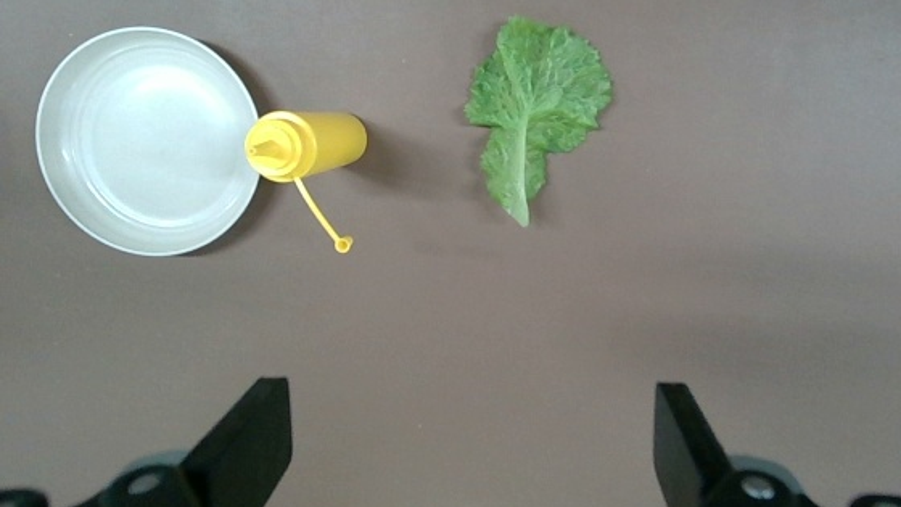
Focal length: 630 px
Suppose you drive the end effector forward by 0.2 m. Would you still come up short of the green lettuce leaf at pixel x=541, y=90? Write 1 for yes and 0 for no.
1

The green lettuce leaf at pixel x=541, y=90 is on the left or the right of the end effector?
right

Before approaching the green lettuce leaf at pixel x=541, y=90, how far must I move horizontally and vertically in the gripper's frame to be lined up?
0.033 m right and 0.083 m up

